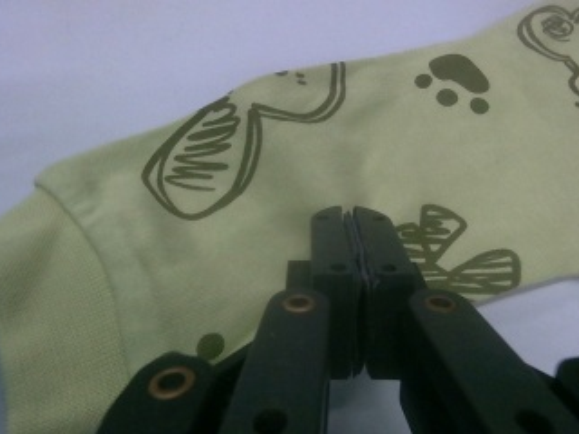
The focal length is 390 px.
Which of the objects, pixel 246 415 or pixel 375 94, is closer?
pixel 246 415

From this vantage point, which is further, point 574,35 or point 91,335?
point 574,35

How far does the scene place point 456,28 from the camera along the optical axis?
6.66 inches

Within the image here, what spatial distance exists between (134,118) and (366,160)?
3.12 inches

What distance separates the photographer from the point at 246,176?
114mm

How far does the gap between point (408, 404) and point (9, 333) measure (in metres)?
0.080

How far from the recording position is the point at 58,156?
0.126m

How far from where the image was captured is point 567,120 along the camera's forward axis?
0.440ft

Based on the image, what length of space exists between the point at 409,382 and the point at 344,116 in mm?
92

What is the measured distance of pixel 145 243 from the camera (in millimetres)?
93

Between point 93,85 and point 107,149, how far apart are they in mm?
37

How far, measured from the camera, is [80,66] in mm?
146

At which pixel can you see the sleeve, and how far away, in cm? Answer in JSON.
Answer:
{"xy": [288, 154], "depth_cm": 11.6}

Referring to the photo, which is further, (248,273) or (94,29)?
(94,29)

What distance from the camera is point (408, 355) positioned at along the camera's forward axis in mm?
69

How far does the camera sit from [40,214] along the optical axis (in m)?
0.095

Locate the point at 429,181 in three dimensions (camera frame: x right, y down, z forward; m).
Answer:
(0.043, -0.011, 0.118)

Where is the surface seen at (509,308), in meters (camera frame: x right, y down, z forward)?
(0.062, 0.026, 0.107)
